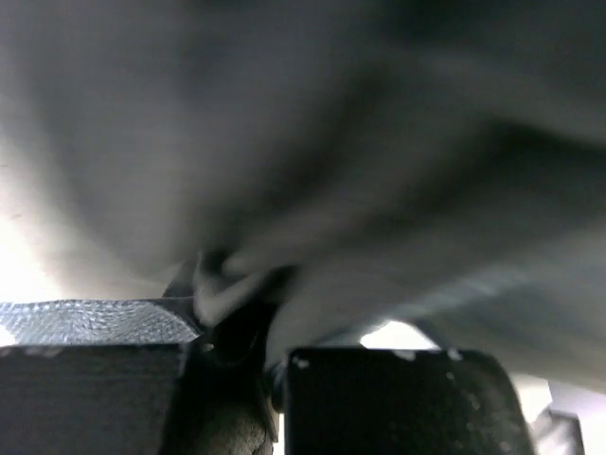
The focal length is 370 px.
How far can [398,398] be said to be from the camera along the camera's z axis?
0.030 m

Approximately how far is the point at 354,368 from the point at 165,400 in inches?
0.64

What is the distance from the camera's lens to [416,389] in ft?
0.101

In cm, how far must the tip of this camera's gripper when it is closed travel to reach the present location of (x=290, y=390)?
11.9

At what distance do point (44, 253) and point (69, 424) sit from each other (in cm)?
18.5

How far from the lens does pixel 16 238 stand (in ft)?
0.568

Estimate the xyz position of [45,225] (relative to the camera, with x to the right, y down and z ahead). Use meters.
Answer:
(-0.124, -0.003, 0.179)

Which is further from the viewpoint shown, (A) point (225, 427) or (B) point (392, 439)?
(A) point (225, 427)

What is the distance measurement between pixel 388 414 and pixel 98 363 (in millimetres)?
25

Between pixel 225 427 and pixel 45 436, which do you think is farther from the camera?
pixel 225 427

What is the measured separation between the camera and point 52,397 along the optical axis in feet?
0.101

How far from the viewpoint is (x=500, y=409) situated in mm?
30

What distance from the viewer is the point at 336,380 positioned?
31mm

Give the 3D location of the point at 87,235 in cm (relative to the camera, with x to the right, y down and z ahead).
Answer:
(-10.9, 0.2, 18.9)

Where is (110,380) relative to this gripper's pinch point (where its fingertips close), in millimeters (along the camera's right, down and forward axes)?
(-11, -4, -118)

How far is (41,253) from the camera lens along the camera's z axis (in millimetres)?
180

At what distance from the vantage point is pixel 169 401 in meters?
0.031

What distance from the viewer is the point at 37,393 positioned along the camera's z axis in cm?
3.1

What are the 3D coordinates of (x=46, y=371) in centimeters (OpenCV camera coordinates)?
(-2.2, 1.2, 3.2)
